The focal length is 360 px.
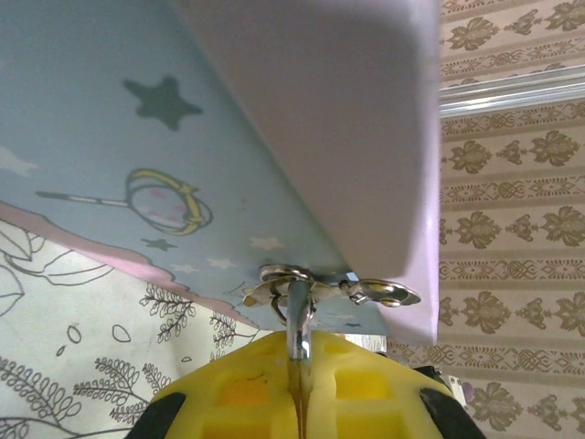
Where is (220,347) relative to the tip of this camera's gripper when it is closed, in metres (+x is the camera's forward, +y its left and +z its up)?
(0.038, 0.030, -0.013)

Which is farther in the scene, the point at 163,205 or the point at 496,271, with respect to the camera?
the point at 496,271

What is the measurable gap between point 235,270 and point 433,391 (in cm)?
4.9

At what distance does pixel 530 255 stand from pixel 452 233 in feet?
0.409

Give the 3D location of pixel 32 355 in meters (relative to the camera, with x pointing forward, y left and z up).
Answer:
(0.070, 0.052, -0.027)

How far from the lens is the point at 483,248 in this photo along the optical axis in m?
0.615

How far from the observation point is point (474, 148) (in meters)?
0.669

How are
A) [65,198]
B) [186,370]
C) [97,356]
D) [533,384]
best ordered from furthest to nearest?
[533,384]
[186,370]
[97,356]
[65,198]

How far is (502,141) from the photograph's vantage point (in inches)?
25.78

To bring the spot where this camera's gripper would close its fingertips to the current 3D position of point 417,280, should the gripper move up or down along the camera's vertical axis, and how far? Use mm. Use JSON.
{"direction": "up", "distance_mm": 20}

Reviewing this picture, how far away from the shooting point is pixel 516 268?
1.933 feet

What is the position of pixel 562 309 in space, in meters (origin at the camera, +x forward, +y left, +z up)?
(0.552, -0.418, -0.140)

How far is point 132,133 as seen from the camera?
0.149 feet

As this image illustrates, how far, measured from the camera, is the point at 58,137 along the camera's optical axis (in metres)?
0.046

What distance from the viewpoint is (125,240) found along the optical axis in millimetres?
74

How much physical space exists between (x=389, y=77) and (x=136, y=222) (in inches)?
2.05

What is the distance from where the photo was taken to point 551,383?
20.91 inches

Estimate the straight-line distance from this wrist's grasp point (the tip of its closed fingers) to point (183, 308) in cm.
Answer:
4.3

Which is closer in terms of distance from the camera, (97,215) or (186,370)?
(97,215)

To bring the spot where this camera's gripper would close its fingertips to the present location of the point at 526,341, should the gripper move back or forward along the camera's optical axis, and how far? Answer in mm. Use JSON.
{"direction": "forward", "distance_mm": 462}

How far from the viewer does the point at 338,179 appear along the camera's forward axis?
50mm

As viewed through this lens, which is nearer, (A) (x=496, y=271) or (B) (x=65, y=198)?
(B) (x=65, y=198)

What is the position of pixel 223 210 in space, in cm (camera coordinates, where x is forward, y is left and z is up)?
(6.1, 1.2, 0.2)

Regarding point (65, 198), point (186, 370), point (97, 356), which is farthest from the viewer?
point (186, 370)

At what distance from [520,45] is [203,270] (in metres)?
0.689

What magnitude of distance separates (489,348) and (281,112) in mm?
654

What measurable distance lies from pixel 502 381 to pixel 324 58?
0.665 metres
